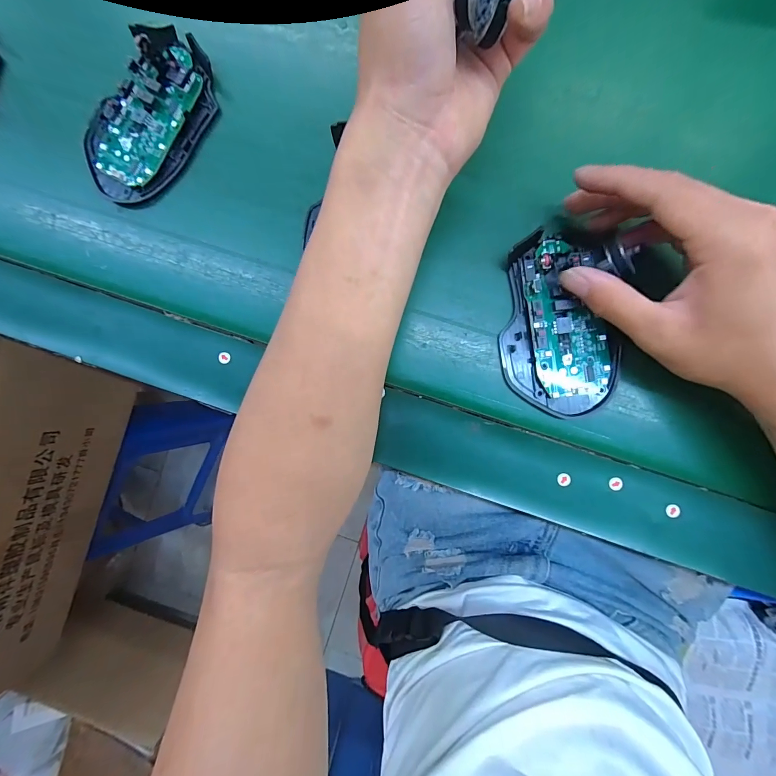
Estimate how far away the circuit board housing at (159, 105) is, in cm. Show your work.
Edges: (189, 33), (117, 205)
True size ~ 12.7 cm
Apparent size = sqrt((189 - 117)**2 + (205 - 33)**2) = 186 px
Focal length ~ 360 px
Distance = focal length * true size / apparent size = 360 * 12.7 / 186 = 24.6 cm
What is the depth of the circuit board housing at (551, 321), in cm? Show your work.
Edges: (566, 227), (565, 418)
True size ~ 11.9 cm
Apparent size = sqrt((566 - 565)**2 + (418 - 227)**2) = 191 px
Distance = focal length * true size / apparent size = 360 * 11.9 / 191 = 22.4 cm
